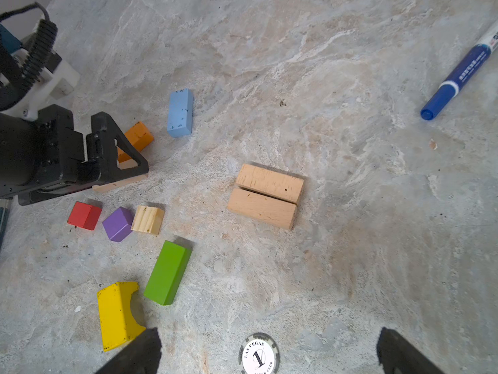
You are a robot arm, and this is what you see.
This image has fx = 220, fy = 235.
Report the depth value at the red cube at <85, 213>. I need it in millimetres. The camera is 295 mm from the red cube at <85, 213>.
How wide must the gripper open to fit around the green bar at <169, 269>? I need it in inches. About 1.3 in across.
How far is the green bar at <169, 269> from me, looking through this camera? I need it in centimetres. Estimated at 24.7 cm.
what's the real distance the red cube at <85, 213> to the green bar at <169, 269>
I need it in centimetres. Around 15.2 cm.
